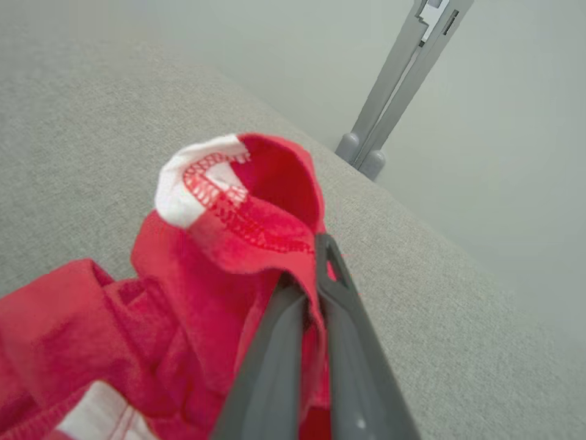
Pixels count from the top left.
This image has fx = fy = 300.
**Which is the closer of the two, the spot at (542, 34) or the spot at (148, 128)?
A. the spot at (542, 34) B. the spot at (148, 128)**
B. the spot at (148, 128)

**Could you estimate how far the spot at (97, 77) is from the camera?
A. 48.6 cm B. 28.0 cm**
B. 28.0 cm

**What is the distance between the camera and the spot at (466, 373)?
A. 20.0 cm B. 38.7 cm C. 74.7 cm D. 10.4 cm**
A. 20.0 cm

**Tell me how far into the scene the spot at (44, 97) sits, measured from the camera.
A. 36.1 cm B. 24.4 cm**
B. 24.4 cm

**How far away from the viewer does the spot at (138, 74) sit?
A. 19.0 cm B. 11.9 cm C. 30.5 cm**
C. 30.5 cm

